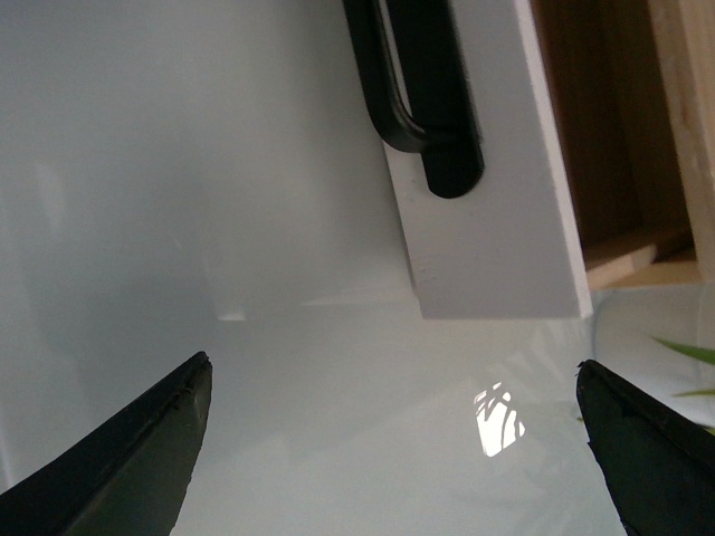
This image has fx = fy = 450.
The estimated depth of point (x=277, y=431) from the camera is 11.5 inches.
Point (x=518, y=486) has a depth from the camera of 17.4 inches.
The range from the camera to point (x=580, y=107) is 11.6 inches.
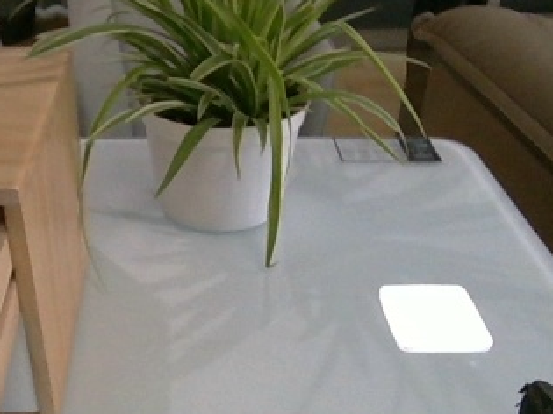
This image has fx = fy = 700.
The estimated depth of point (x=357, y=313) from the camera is 26.4 inches.
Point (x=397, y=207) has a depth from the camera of 33.6 inches.
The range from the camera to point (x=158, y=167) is 29.0 inches.
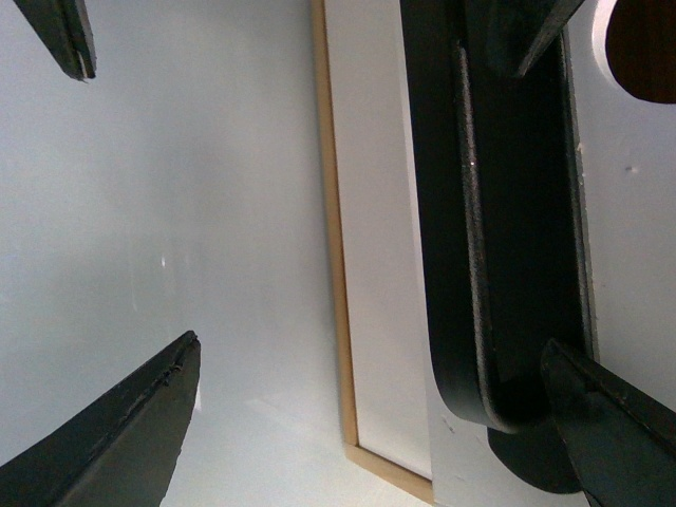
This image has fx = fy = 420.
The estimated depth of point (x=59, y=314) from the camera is 6.8 inches.
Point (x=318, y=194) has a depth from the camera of 10.0 inches.
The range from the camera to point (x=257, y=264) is 9.0 inches.
